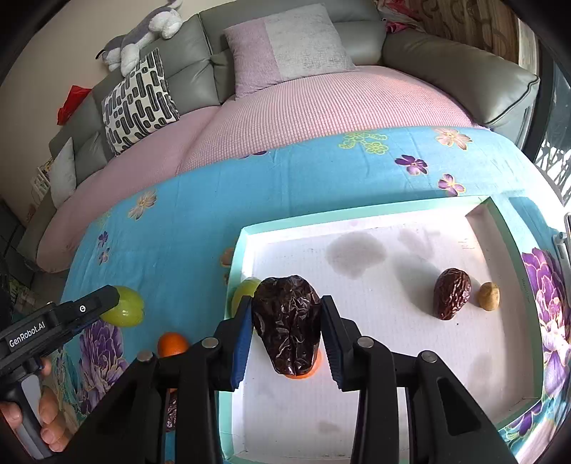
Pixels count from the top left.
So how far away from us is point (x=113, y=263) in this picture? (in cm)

Approx. 31.6 centimetres

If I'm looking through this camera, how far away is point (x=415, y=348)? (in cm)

Approx. 14.4 centimetres

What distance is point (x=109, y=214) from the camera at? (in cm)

Approx. 41.5 centimetres

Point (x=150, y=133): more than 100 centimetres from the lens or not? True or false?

False

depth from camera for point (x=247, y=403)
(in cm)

Approx. 15.7 centimetres

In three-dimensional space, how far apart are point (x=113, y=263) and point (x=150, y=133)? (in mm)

Approx. 643 millimetres

